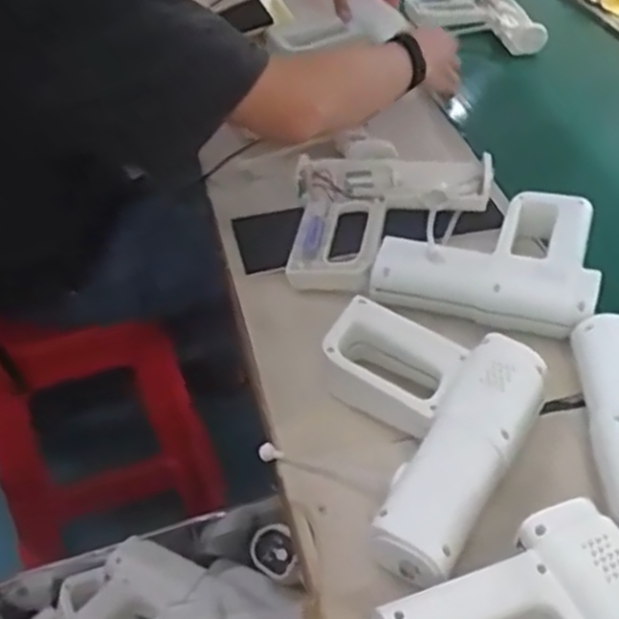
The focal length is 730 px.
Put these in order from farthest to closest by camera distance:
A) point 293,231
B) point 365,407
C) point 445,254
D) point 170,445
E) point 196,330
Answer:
point 196,330, point 170,445, point 293,231, point 445,254, point 365,407

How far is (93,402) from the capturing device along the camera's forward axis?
1.466 m

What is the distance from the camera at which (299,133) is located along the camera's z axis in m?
0.765

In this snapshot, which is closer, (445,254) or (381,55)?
(445,254)

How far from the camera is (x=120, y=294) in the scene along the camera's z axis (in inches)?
41.49

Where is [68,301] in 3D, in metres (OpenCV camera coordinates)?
(-0.354, -0.011, 1.074)

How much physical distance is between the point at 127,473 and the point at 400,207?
74.9cm

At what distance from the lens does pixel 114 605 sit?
2.652 ft

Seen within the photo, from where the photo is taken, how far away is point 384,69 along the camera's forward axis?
31.55 inches

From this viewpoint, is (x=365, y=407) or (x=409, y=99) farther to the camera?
(x=409, y=99)

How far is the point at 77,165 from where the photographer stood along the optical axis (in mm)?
906

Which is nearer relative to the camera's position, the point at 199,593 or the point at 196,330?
the point at 199,593

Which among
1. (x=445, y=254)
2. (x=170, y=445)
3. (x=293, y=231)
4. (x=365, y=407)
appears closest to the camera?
(x=365, y=407)

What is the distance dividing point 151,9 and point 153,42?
0.036m

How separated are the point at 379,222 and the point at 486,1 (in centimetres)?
75.7

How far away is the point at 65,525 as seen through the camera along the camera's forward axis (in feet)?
4.328

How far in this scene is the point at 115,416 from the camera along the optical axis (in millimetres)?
1501

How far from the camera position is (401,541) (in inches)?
19.83

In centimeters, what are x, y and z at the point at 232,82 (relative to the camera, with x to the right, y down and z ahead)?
(-7.3, -21.6, 69.0)

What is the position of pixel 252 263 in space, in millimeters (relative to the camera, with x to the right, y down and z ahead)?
(-62, -50, 783)

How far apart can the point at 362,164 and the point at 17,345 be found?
570mm

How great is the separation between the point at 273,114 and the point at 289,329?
21.6 cm

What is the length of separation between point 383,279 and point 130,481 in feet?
2.532
